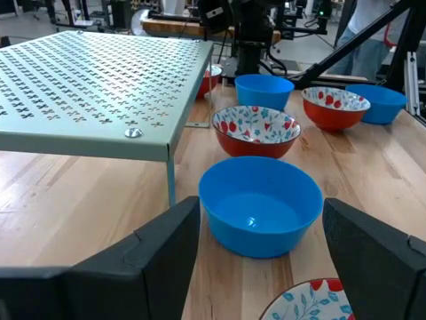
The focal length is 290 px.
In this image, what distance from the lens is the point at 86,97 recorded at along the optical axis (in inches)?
8.91

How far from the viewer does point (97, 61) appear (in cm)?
31.9

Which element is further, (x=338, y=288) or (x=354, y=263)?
(x=338, y=288)

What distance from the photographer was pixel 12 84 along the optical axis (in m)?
0.244

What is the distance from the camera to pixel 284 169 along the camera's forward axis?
0.314m

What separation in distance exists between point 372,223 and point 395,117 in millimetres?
590

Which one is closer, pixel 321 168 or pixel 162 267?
pixel 162 267

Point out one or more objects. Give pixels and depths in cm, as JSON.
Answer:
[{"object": "blue bowl", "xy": [261, 205], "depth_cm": 32.5}]

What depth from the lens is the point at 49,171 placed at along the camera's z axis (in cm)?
38.4

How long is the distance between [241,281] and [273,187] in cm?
11.8

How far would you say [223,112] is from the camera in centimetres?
42.7

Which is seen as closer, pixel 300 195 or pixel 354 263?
pixel 354 263

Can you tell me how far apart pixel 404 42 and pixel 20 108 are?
863 mm

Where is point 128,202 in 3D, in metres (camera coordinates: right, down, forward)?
(-0.095, 0.049, 0.338)

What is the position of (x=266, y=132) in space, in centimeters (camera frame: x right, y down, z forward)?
(7.9, -4.0, 42.4)

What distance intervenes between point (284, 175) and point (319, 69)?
52.3 cm

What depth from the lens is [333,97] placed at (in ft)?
1.788

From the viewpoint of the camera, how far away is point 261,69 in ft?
2.381
